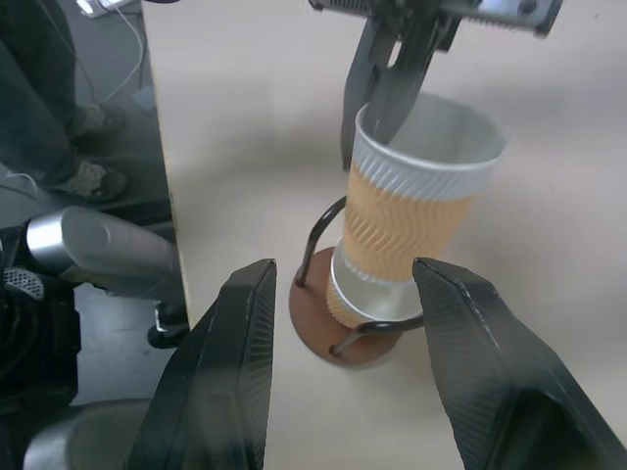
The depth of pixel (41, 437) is 36 cm.
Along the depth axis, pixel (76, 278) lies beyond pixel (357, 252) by 21 cm.
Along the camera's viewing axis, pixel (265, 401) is 7 cm out.
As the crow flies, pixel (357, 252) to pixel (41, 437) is 36 cm.
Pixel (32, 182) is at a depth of 108 cm.
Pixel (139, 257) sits 50 cm from the camera.
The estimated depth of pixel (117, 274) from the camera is 48 cm.
